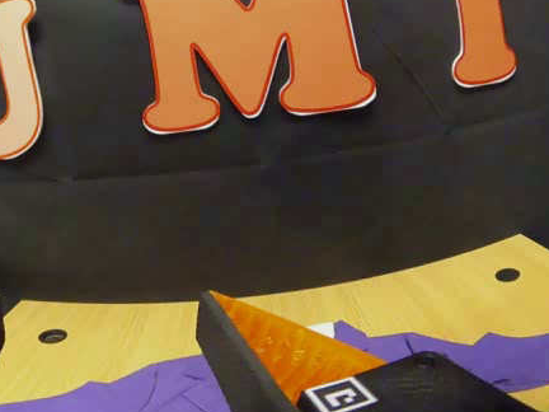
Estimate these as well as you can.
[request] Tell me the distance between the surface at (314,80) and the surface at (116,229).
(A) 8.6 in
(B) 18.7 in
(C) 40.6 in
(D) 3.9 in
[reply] B
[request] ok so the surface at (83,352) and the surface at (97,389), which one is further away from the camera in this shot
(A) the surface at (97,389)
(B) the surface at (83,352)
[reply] B
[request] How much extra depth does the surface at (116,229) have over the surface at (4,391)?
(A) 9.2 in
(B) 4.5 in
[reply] A
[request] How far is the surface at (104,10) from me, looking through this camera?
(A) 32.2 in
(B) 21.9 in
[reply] B
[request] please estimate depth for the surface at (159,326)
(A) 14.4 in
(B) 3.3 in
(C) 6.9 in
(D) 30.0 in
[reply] D
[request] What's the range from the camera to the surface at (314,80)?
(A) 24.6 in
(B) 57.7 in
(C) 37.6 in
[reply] A
